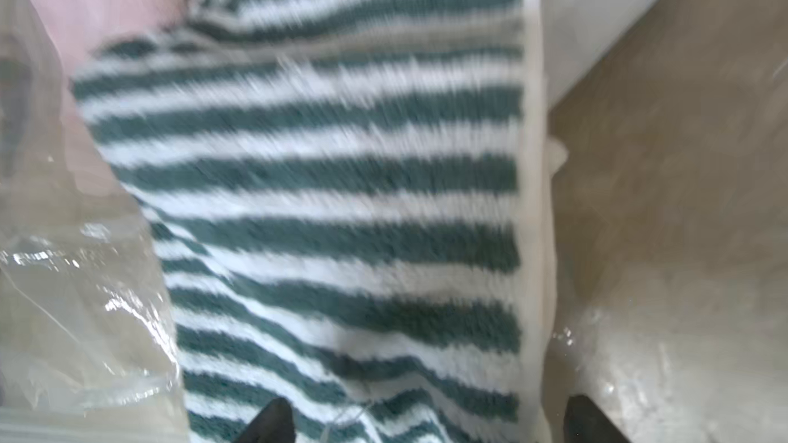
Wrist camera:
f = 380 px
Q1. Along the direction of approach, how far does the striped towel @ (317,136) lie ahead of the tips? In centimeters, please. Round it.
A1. The axial distance from the jaws to the striped towel @ (317,136) is 3 centimeters.

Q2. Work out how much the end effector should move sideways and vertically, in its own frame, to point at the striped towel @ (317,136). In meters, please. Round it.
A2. In the tool frame, pointing the fingers straight at the striped towel @ (317,136) calls for a shift of 0.03 meters to the left and 0.06 meters up.

